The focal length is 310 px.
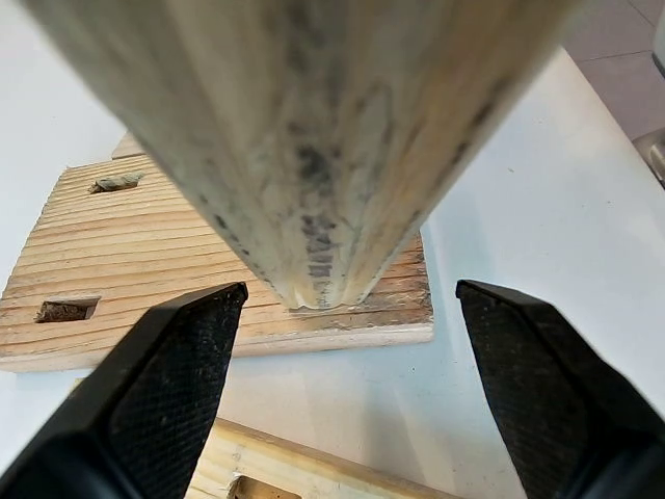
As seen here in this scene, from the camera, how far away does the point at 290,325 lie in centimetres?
13.3

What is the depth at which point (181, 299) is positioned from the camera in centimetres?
7.9

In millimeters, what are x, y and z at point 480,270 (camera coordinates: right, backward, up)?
(74, -169, 0)

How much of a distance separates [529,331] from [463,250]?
119 mm

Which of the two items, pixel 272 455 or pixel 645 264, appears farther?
pixel 645 264

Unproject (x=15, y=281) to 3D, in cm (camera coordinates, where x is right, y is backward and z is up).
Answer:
(-17.8, -16.9, -0.6)

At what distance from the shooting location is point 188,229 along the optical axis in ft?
0.541

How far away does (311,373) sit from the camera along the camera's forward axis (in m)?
0.151

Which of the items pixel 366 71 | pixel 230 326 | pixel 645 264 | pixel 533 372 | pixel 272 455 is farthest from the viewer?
pixel 645 264

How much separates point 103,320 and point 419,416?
0.498ft

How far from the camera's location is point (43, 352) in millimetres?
147

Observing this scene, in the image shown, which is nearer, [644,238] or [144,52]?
[144,52]

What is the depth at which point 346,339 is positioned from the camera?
13.8 centimetres

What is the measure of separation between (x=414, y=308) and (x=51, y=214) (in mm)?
219

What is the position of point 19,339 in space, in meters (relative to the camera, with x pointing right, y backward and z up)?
(-0.158, -0.152, -0.034)

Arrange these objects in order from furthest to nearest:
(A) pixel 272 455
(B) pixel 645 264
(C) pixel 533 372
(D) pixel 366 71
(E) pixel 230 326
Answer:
1. (B) pixel 645 264
2. (A) pixel 272 455
3. (E) pixel 230 326
4. (C) pixel 533 372
5. (D) pixel 366 71

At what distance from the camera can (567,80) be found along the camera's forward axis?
228 millimetres

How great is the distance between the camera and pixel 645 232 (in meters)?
0.168

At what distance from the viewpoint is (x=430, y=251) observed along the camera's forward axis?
0.180 m

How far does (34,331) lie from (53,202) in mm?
88

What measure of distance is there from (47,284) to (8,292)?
0.080 feet

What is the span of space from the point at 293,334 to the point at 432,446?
0.074 m

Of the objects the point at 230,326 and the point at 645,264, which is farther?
the point at 645,264
